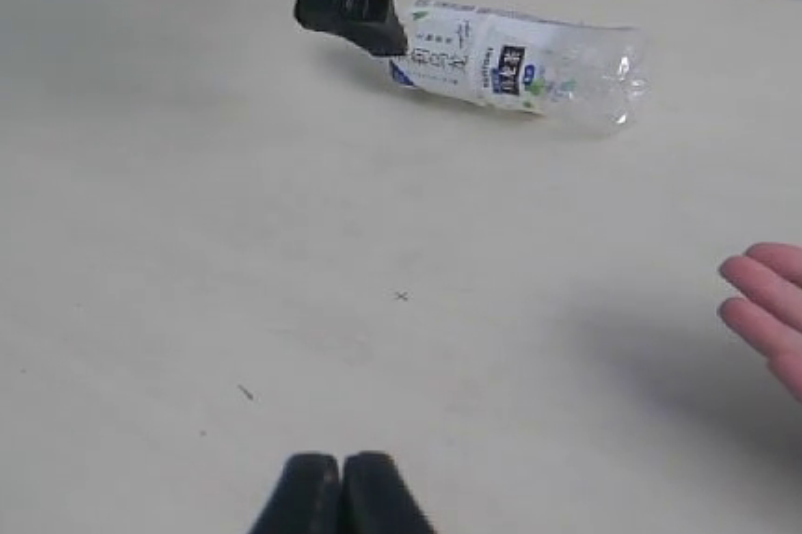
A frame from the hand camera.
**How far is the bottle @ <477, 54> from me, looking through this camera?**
About 59 cm.

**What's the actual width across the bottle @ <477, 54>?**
About 6 cm.

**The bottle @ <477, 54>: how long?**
About 15 cm.

